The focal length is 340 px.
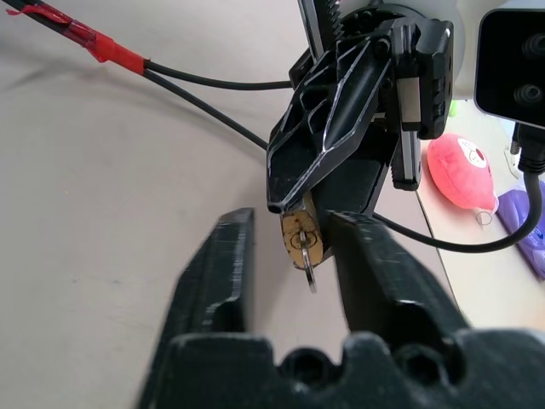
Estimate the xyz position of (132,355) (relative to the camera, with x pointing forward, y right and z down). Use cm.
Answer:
(14.9, -6.2, 6.8)

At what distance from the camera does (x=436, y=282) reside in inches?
2.74

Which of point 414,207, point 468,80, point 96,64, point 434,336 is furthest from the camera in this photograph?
point 414,207

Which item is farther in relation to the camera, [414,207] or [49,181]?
[414,207]

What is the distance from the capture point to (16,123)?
0.167 m

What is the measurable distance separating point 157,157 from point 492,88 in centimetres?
17.2

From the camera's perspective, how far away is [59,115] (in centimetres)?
18.1

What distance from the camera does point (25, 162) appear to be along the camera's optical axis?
0.161 meters

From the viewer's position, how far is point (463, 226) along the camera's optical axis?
1.235 ft

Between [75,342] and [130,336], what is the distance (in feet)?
0.073

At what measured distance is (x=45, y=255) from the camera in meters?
0.148

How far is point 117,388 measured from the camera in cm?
14.1

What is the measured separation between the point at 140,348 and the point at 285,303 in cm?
8.6

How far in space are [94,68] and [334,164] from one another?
0.182 metres

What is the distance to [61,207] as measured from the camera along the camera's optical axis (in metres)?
0.160

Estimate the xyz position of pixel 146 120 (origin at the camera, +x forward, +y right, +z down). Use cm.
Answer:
(21.2, -7.9, -5.3)

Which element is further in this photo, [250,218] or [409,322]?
[250,218]

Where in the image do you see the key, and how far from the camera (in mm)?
(309, 271), 115 mm
